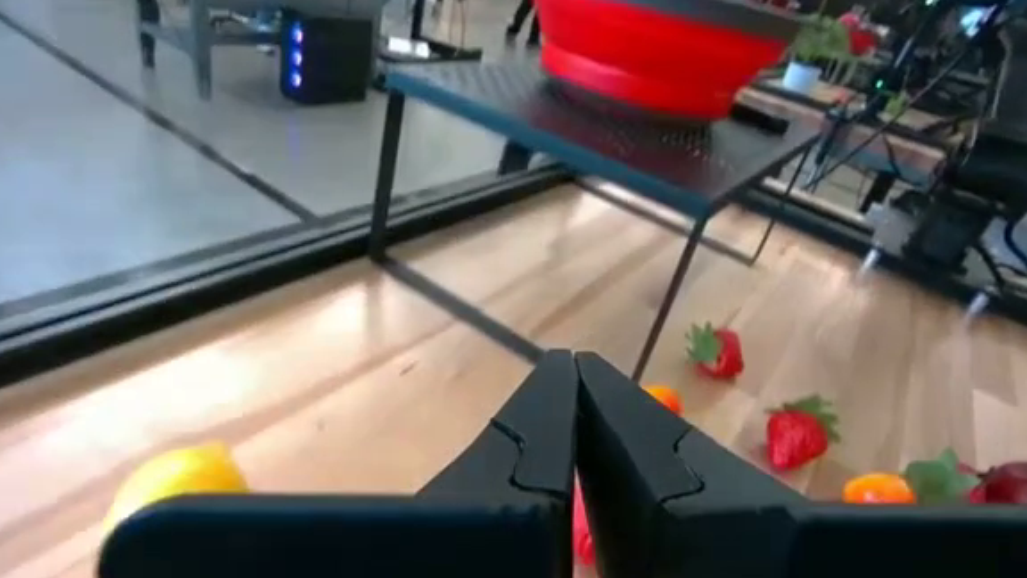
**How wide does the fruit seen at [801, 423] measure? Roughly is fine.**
4 cm

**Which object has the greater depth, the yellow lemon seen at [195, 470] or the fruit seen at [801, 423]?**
The fruit

